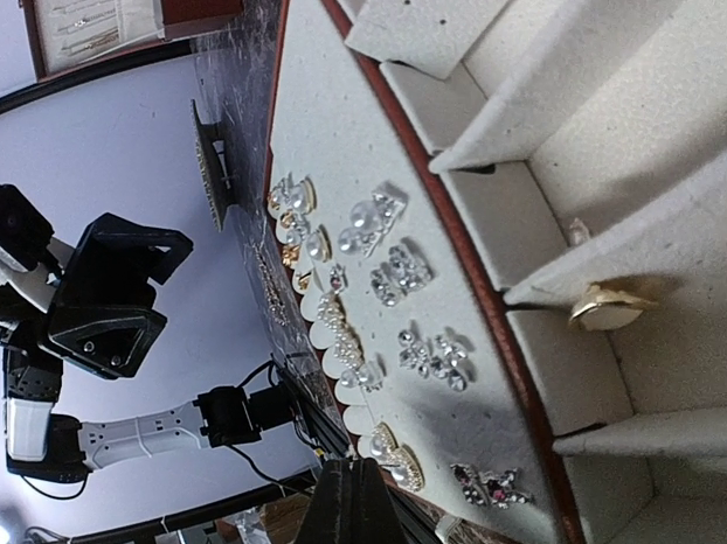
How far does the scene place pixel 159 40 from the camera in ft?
1.152

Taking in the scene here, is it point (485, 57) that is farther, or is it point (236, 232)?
point (236, 232)

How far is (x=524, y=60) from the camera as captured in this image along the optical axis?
0.039 meters

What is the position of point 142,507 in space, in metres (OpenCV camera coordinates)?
(-0.475, 0.512, 0.672)

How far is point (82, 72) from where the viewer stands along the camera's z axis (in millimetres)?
667

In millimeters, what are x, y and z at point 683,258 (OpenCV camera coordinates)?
(38, -2, 37)

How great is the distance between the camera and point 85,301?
0.212 metres

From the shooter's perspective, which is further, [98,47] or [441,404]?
[98,47]

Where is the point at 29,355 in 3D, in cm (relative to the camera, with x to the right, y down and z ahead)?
(-28.6, 7.3, 25.6)

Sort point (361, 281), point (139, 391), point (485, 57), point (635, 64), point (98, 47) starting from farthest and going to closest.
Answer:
point (139, 391), point (98, 47), point (361, 281), point (485, 57), point (635, 64)

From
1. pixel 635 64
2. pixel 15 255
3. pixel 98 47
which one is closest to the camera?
pixel 635 64

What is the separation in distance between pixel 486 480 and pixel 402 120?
0.070m

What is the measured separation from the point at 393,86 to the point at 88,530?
1.033 metres

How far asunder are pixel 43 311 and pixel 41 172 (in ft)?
2.296

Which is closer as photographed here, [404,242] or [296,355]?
[404,242]

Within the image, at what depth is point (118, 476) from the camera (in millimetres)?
662

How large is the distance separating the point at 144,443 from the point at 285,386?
0.227 meters

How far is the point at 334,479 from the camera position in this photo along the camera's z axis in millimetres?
80

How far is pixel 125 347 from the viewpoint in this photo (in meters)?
0.214

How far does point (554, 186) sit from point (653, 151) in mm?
21

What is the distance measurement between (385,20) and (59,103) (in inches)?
38.63

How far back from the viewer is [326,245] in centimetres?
12.5

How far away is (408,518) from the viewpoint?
22.0cm
